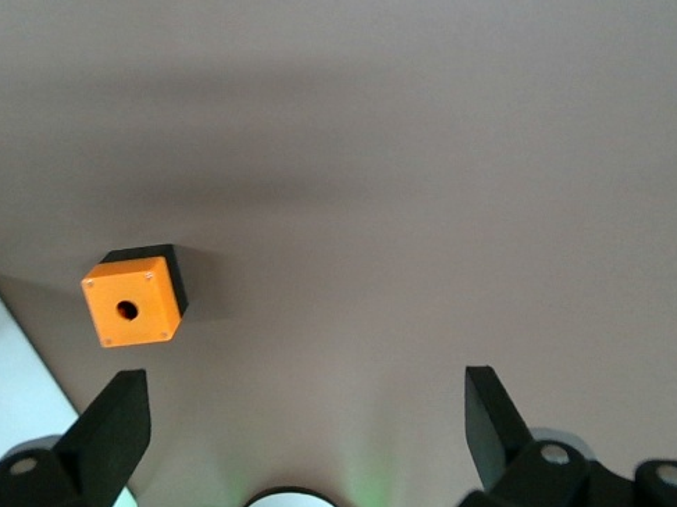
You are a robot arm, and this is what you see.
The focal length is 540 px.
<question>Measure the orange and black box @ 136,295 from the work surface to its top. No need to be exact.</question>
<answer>6 cm</answer>
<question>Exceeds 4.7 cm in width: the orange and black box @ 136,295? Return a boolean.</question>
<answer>true</answer>
